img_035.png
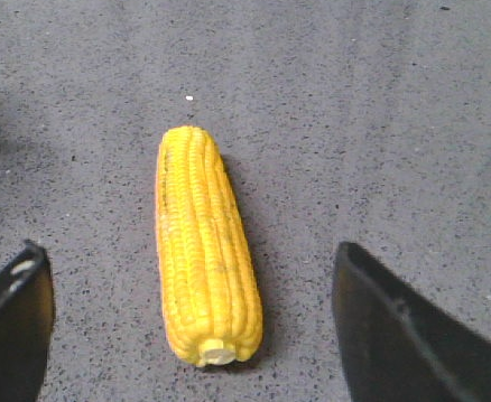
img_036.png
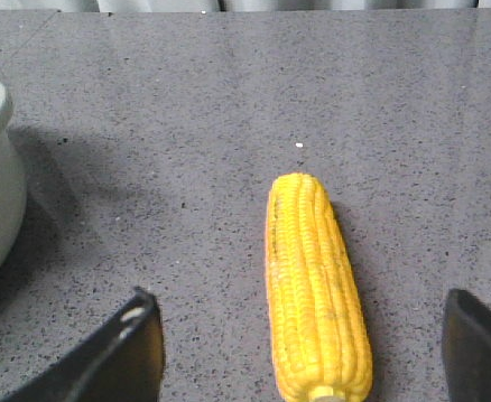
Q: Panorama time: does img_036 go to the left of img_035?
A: yes
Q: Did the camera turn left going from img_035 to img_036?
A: yes
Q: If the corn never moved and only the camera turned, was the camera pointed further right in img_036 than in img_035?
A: no
